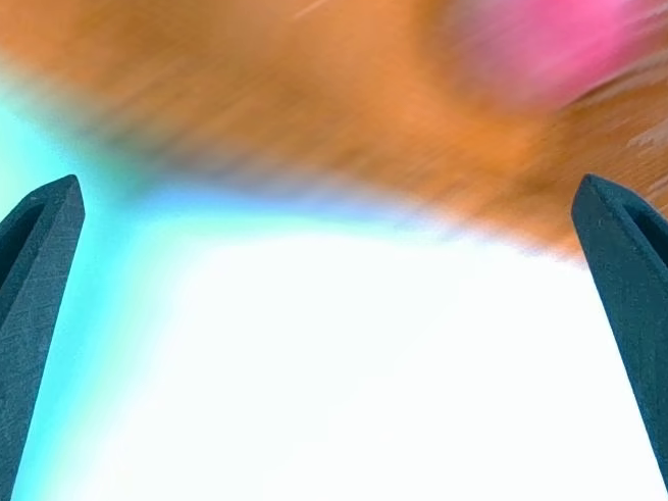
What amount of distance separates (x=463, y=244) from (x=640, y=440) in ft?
0.401

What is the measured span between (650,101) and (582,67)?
0.036m

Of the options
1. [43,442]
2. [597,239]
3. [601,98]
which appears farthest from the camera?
[601,98]

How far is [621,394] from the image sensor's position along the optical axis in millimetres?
326

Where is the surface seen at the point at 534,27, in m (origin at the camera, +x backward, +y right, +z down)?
(-0.276, 0.081, -0.092)

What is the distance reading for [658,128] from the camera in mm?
286

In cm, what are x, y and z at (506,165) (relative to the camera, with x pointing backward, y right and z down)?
(-32.0, 8.0, -4.0)

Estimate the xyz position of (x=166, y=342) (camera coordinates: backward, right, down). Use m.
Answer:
(-0.300, -0.077, 0.042)

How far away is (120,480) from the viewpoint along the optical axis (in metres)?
0.292

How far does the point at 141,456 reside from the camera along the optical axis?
0.966 feet

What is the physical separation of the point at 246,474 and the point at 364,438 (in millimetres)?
56

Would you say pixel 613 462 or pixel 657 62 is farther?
pixel 613 462

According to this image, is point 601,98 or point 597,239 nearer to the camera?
point 597,239

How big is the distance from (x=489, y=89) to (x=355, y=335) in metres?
0.132

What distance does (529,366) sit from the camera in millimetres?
322

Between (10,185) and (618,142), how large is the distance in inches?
10.77

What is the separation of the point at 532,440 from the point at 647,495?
5.9cm

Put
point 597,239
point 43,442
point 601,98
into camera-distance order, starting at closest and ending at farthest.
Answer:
point 597,239 < point 43,442 < point 601,98

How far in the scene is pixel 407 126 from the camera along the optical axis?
0.316 meters

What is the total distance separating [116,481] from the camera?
0.958 feet

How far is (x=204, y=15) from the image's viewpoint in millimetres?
304

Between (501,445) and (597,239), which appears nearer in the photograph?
(597,239)

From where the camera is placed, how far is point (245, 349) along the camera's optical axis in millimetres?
304
